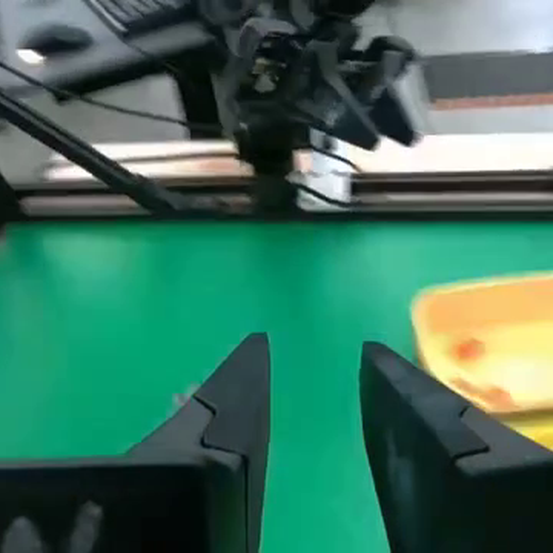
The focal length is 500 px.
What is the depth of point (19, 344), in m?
0.513
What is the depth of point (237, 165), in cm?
64.3
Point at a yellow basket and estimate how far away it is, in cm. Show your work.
Pixel: (532, 344)
Edges: (525, 277), (540, 408)
Size in the image = √((540 − 525)² + (408 − 277)²) = 132 px
Real size ≈ 10.8 cm
Depth = focal length × real size ÷ size in the image = 500 × 10.8 ÷ 132 = 40.9 cm
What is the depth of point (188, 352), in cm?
48.2
